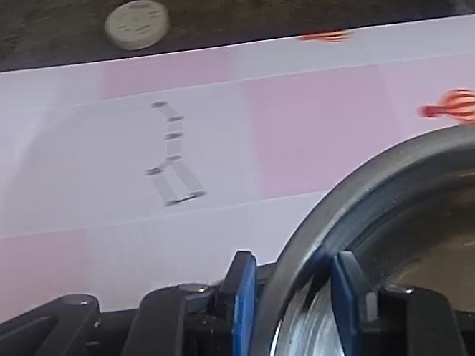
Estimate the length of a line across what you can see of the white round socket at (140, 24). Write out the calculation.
True span ≈ 13.4 cm
Opposite edges: (106, 34), (169, 16)
Apparent span = √((169 - 106)² + (34 - 16)²) = 66 px
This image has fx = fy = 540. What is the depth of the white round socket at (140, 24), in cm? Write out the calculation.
Distance from the camera = focal length × true span / apparent span = 540 × 13.4 / 66 = 109.6 cm
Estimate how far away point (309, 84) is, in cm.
35.9
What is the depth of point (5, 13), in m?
1.090
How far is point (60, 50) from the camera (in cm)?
101.8
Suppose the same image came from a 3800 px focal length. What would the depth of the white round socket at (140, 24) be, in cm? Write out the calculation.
Distance from the camera = focal length × true span / apparent span = 3800 × 13.4 / 66 = 771.5 cm
